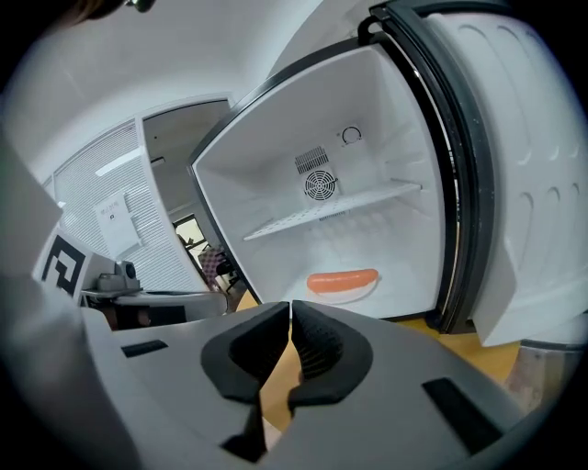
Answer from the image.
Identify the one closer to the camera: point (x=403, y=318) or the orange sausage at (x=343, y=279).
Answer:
Point (x=403, y=318)
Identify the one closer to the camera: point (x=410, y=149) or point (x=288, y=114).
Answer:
Point (x=410, y=149)
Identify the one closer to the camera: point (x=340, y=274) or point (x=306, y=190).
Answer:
Point (x=340, y=274)
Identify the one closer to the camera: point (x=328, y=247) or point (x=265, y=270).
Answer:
Point (x=265, y=270)
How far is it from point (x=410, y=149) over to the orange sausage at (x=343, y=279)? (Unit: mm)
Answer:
286 mm
